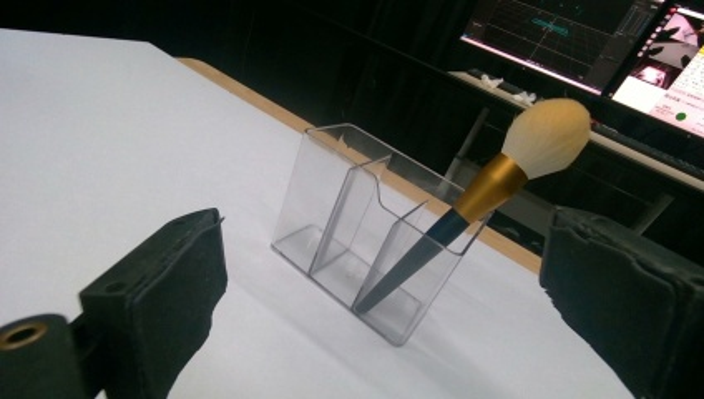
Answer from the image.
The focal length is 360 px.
In this photo, does the organizer seen at [377, 231] lie less than 6.8 inches from the point the shot was taken from? Answer in JSON. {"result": false}
What's the straight distance from the brush seen at [464, 206] over to the organizer seen at [377, 231]? (in inches) Answer in JSON. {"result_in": 2.3}
Check whether the distance from the camera to point [201, 44] is below 100 inches. Answer in JSON. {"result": true}
Does the brush seen at [464, 206] lie beyond 5 inches of the camera? Answer in JSON. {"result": true}
Depth check: which is nearer the camera, point [298, 381] or point [621, 118]? Answer in JSON. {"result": "point [298, 381]"}
